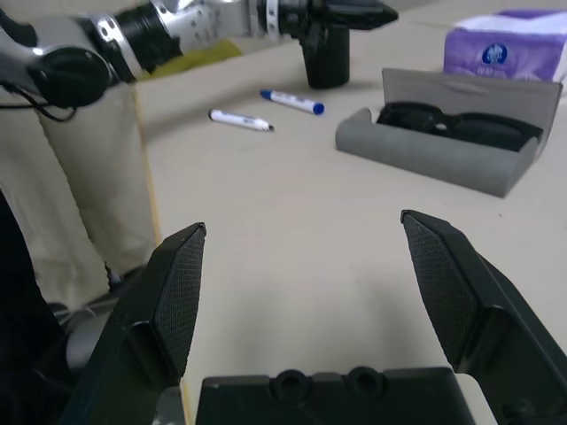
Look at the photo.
The range from the camera to the black cup @ 326,59 is 0.47 m.
The distance from the camera to the spot at 411,197 comes out to 0.27 m.
Between the spot at 363,159 and the spot at 258,85, the one closer to the camera is the spot at 363,159.
When the spot at 408,158 and the spot at 64,157 are compared by camera distance, the farther is the spot at 64,157.
The straight-line distance between the black cup @ 326,59 and the spot at 411,197 is 0.28 m.
Along the camera's viewing axis, the spot at 314,32 is 0.39 m out.
The spot at 435,271 is at a depth of 0.10 m.
